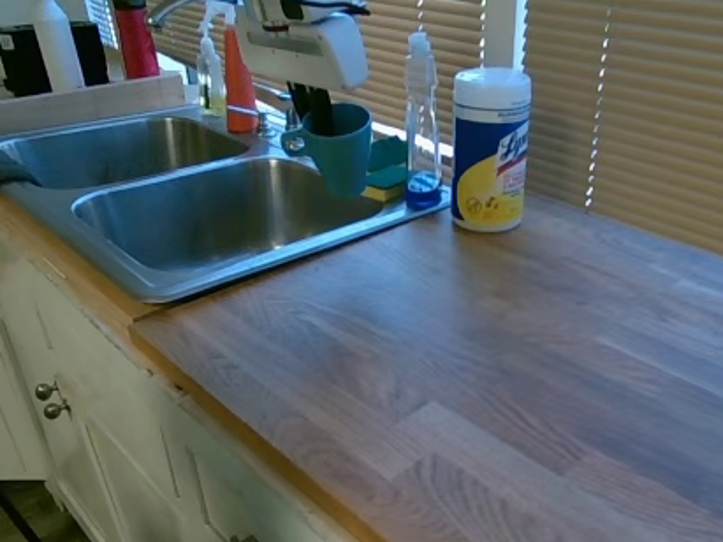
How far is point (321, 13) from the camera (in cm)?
71.1
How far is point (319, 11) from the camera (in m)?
0.71
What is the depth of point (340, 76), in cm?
74.7
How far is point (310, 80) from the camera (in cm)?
79.2
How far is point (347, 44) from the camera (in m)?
0.74
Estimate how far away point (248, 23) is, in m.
0.81
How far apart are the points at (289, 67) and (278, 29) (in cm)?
5.2
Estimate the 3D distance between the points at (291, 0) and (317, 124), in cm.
15.9
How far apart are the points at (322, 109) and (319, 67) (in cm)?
7.4
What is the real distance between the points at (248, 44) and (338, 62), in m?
0.17
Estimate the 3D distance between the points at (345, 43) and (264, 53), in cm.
14.5
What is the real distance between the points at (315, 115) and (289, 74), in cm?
5.4
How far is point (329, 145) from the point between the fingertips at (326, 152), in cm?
1.5
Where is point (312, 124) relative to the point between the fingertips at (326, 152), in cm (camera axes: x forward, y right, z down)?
-3.3, -1.2, -2.6
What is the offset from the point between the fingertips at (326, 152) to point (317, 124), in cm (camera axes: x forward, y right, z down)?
-4.1, -0.4, -2.4
